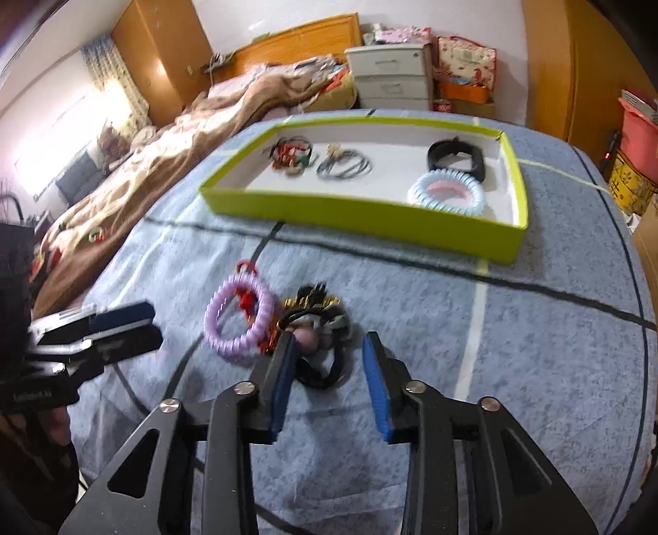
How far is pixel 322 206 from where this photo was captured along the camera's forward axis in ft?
0.546

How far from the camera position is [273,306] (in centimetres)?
14.3

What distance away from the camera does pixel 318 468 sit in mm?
93

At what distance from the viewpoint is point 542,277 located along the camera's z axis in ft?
0.382

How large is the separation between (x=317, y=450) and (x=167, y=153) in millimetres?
1144

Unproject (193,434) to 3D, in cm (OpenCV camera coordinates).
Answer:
(-4.3, 5.0, 6.1)

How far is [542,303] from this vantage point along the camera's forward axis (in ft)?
0.355

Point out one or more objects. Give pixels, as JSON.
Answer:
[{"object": "black hair tie", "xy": [321, 366]}]

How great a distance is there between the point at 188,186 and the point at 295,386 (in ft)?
1.083

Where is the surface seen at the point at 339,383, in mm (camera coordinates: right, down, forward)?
(6, 53, 118)

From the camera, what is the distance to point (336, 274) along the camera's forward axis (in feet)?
0.517

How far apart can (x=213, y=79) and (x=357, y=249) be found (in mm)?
2507

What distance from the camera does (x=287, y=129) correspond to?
287mm

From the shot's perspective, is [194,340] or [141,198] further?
[141,198]

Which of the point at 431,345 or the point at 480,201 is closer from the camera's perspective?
the point at 431,345

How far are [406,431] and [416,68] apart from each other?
1.341m

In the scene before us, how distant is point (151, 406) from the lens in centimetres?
12.4

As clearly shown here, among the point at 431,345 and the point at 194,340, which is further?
the point at 194,340
